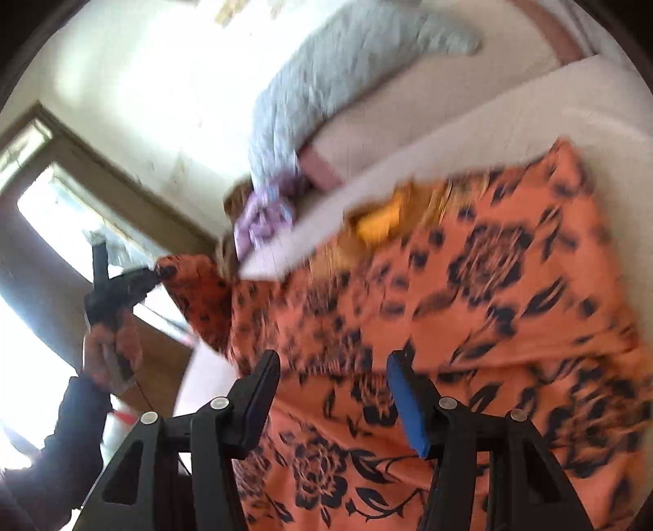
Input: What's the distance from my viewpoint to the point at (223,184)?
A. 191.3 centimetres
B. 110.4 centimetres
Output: B. 110.4 centimetres
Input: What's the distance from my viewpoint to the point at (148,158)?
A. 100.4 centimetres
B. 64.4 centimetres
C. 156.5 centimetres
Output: A. 100.4 centimetres
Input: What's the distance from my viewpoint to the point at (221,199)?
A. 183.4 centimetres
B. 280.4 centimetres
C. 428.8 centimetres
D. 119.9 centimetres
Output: D. 119.9 centimetres
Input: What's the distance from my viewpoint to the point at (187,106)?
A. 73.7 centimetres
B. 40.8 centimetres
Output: A. 73.7 centimetres
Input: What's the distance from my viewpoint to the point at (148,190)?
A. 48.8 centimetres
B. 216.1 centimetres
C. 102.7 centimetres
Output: C. 102.7 centimetres
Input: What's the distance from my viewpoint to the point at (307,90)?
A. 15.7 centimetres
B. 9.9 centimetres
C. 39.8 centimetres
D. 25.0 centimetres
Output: C. 39.8 centimetres
